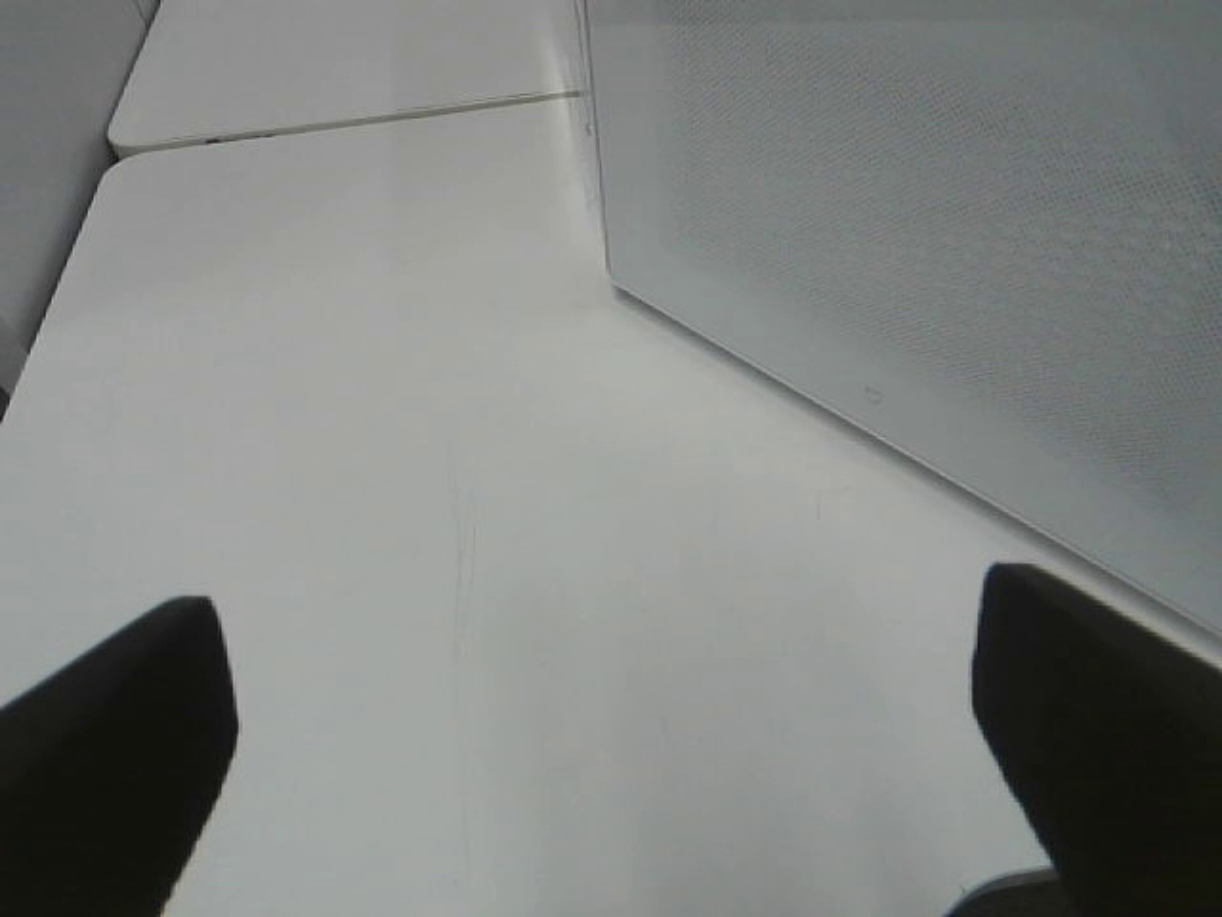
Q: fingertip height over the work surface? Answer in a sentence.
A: The drop is 255 mm.
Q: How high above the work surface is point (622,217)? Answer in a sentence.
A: Its height is 63 mm.
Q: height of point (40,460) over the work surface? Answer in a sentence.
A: It's 0 mm up.
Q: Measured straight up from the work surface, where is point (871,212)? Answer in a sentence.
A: It's 131 mm up.
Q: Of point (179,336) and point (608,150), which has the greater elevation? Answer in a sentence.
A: Point (608,150) is higher.
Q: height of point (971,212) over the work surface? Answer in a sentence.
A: Its height is 148 mm.
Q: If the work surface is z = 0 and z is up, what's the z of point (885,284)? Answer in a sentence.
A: It's 99 mm up.
